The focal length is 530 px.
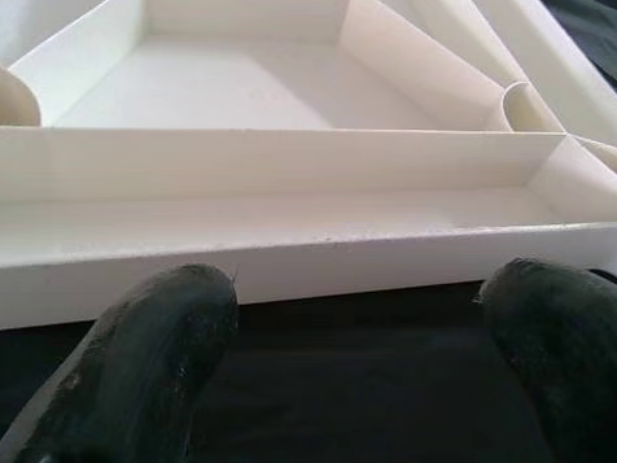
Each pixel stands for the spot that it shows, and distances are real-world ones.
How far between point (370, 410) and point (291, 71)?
0.183 meters

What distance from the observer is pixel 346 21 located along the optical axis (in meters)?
0.302

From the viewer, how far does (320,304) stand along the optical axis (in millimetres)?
197

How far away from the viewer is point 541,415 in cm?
8.1

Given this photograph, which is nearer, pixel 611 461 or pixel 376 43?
pixel 611 461

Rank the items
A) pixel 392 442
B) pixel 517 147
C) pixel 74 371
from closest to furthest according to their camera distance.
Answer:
pixel 74 371
pixel 392 442
pixel 517 147

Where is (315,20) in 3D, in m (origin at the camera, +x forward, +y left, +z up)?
(0.298, -0.004, 0.117)

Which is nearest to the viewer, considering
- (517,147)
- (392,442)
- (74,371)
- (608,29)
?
(74,371)

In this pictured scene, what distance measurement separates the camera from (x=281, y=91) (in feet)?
0.891

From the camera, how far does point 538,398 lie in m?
0.082

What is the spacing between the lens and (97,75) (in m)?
0.240

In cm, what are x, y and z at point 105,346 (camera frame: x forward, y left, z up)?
(6.5, 2.5, -1.4)

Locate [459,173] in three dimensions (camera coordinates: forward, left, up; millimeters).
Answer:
(247, -71, 27)

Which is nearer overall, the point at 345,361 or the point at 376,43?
the point at 345,361

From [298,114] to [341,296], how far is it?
10.5cm

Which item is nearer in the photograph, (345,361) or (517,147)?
(345,361)

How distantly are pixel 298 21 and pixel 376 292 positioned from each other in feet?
0.549

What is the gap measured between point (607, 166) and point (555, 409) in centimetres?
22.1

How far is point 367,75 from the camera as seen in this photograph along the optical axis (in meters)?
0.298

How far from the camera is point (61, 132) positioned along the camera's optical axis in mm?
175

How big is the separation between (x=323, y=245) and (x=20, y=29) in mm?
165

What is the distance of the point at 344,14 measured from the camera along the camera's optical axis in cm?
30.1

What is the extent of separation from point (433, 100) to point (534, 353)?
234mm
